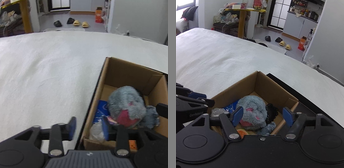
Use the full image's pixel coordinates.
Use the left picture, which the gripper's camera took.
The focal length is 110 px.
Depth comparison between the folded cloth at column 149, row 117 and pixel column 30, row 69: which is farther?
pixel column 30, row 69
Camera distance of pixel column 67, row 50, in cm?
approximately 47.4 cm
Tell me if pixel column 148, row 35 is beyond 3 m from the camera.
no
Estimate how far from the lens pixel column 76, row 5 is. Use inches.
approximately 84.4 in
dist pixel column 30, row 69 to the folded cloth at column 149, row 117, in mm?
approximately 417 mm
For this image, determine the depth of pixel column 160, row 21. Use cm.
approximately 114.4 cm
